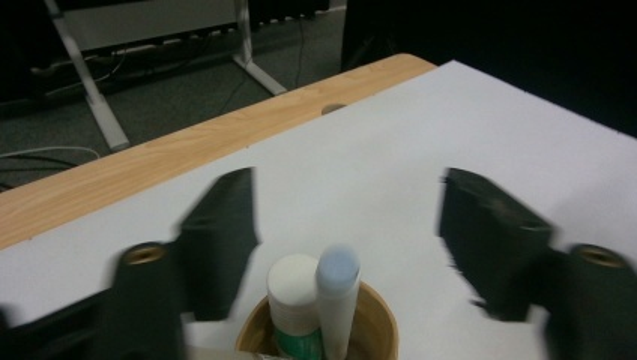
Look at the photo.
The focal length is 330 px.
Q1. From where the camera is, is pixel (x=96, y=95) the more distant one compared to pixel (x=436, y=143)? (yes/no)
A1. Yes.

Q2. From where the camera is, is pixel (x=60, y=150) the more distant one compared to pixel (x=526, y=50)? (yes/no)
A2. Yes.

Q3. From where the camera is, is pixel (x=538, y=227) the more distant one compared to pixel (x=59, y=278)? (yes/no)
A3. No.

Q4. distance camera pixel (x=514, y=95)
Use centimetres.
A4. About 47.4 cm.

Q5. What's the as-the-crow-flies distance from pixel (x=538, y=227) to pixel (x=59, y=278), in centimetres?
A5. About 29.5 cm.

